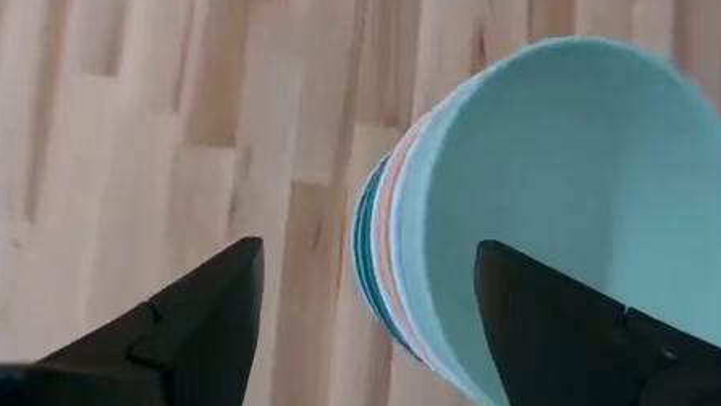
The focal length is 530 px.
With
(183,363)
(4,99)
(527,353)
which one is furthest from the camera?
(4,99)

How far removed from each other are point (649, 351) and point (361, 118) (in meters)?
0.356

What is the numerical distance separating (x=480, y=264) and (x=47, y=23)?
399 millimetres

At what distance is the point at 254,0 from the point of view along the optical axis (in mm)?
399

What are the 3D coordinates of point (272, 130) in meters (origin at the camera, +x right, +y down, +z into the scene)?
(-0.068, -0.056, 0.396)

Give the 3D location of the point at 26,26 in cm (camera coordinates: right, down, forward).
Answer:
(-25.0, -13.2, 36.9)

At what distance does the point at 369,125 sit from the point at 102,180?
20.4cm

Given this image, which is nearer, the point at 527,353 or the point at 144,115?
the point at 527,353

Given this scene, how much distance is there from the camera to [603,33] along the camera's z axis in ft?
1.473

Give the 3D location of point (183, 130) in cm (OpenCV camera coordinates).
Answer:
(-13.3, -5.5, 38.5)

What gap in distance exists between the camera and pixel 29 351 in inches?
14.15

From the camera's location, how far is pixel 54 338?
1.189 ft

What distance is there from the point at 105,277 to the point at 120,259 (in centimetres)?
1.6

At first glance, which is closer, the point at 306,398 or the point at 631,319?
the point at 631,319

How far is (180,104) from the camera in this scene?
38.5cm

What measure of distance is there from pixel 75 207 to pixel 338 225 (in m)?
0.194

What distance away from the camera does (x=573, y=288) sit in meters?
0.083

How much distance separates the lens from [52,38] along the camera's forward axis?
0.371 m

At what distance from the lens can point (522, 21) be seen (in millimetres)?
437

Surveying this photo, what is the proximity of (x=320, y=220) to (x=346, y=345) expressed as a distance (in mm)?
95

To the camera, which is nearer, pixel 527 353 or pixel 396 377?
pixel 527 353

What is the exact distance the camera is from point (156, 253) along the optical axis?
0.377 metres

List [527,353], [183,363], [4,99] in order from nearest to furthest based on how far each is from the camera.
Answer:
[183,363]
[527,353]
[4,99]
